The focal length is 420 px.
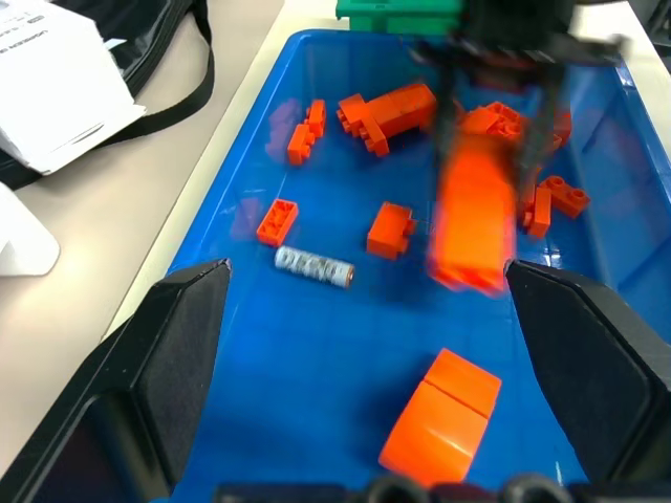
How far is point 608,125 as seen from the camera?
25.4 cm

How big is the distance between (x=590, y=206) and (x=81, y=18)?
355 mm

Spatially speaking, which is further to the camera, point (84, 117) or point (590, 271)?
point (84, 117)

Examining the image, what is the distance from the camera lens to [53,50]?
256 mm

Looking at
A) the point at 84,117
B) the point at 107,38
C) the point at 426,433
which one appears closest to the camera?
the point at 426,433

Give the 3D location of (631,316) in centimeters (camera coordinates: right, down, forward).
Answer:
(4.9, 1.1, 6.8)

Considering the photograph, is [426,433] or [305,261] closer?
[426,433]

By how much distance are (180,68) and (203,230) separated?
27.7 cm

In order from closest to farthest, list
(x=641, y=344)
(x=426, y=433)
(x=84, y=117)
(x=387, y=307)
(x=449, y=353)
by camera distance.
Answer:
1. (x=641, y=344)
2. (x=426, y=433)
3. (x=449, y=353)
4. (x=387, y=307)
5. (x=84, y=117)

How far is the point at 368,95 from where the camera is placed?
0.328 m

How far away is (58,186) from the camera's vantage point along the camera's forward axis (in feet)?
0.989

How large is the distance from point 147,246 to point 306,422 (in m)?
0.154

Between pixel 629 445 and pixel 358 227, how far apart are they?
20.6 centimetres

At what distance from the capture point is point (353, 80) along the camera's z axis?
323 millimetres

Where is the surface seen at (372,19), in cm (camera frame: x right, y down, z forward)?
(2.8, -17.3, 30.5)

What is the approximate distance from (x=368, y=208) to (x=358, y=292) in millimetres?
64

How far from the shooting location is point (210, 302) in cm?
8.8

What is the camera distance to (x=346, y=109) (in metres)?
0.310

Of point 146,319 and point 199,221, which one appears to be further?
point 199,221

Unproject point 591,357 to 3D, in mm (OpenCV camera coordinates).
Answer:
(43, 18, 69)

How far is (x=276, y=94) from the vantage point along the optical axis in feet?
0.865

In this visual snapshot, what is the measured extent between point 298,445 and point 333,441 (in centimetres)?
1.6

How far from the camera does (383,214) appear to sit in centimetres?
25.1
